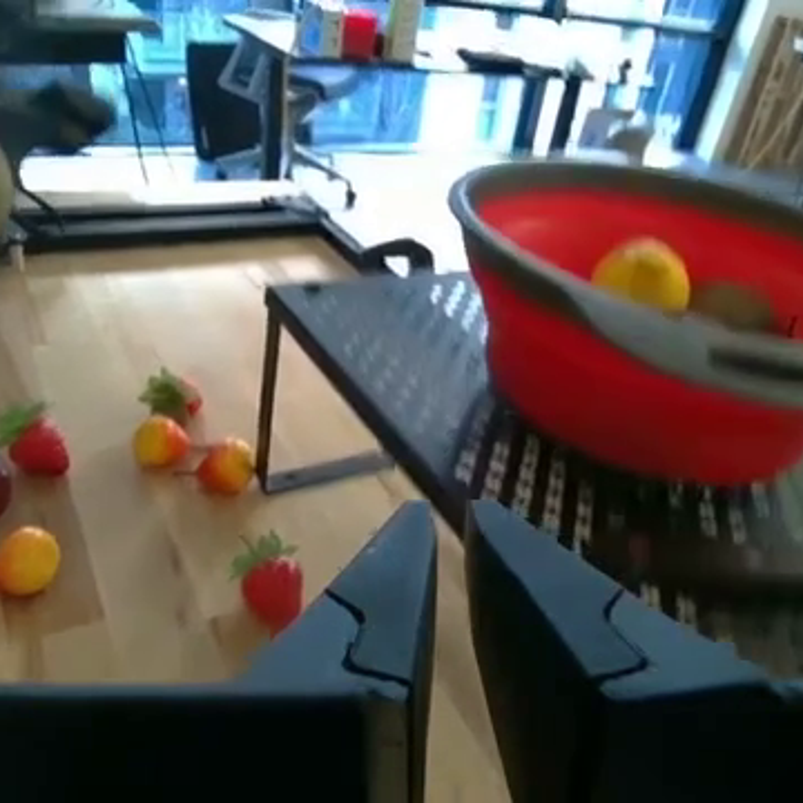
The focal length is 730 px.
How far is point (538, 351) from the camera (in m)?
0.25
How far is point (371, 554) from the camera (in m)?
0.09
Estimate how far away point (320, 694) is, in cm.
3.4
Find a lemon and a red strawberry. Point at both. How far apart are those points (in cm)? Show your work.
Lemon: at (641, 275), depth ≈ 30.1 cm
Red strawberry: at (27, 431), depth ≈ 42.4 cm
Difference in the image plane ≈ 32.6 cm
Depth difference = 42.4 - 30.1 = 12.3 cm
Total distance = √(difference in the image plane² + depth difference²) = √(32.6² + 12.3²) = 34.8 cm
